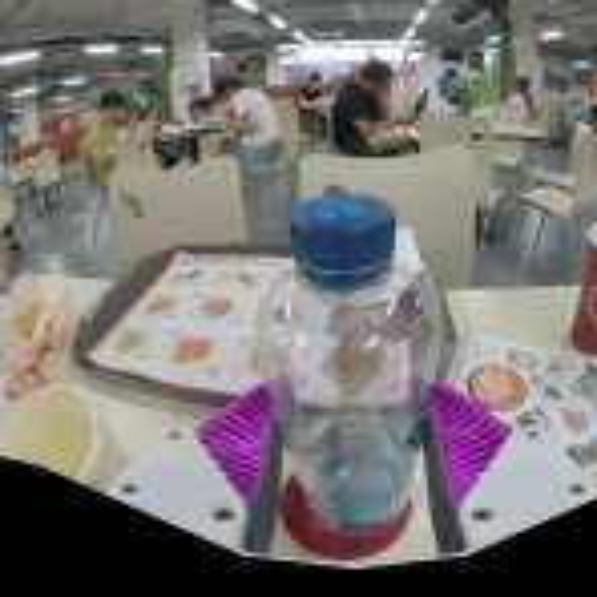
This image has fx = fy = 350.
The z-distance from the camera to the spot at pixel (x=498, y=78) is 4.5 m.
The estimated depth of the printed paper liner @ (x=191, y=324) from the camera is 0.4 m.
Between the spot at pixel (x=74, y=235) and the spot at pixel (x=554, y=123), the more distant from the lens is the spot at pixel (x=554, y=123).
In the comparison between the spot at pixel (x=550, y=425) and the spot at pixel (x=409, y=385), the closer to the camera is the spot at pixel (x=409, y=385).
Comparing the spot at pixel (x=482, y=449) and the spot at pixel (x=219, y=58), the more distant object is the spot at pixel (x=219, y=58).
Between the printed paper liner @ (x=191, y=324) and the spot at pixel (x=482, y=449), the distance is 0.4 m.
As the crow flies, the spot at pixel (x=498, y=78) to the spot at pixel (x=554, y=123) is 1.3 m.
